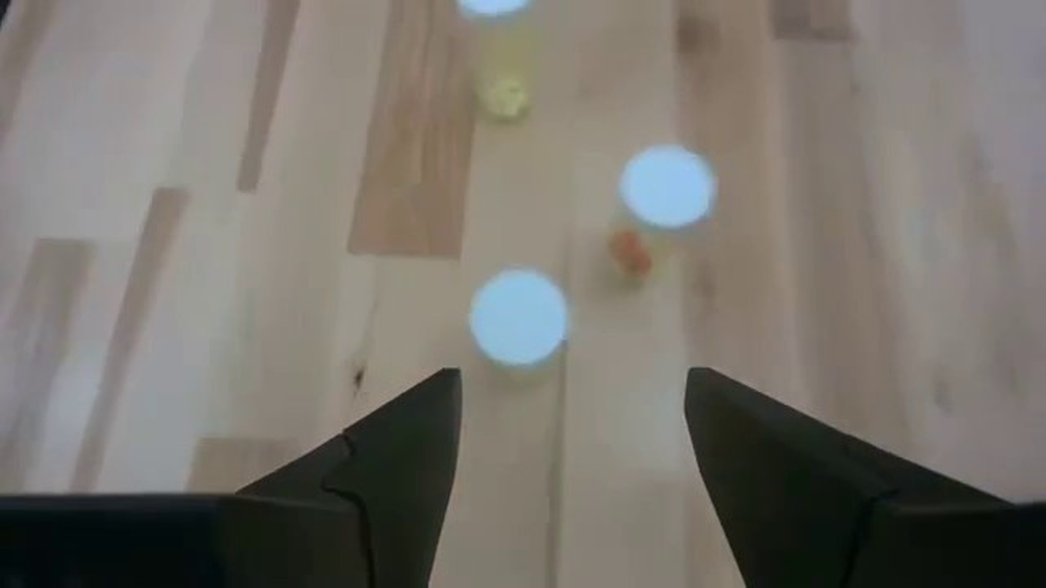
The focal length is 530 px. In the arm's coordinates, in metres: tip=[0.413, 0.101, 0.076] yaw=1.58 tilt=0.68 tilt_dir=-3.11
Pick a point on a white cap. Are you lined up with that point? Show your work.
White cap: at (517, 317)
Where the gripper would land, going straight down: (560, 424)
Error right in the image ≈ -0.014 m
Error up in the image ≈ 0.023 m
Image right, in the arm's axes = (cos(yaw), sin(yaw)) = (cos(1.58), sin(1.58)) = (-0.009, 1.000)
Image up, in the arm's axes = (-sin(yaw), cos(yaw)) = (-1.000, -0.009)
Move = error right × image right + error up × image up = -0.014 × (-0.009, 1.000) + 0.023 × (-1.000, -0.009) = (-0.023, -0.014) m
Goal = tip + move = (0.413, 0.101) + (-0.023, -0.014) = (0.390, 0.087) m
Length of the move = √((-0.023)² + (-0.014)²) = 0.027 m
Lined up (within 0.02 m)? 0.027 ≥ 0.02, so no
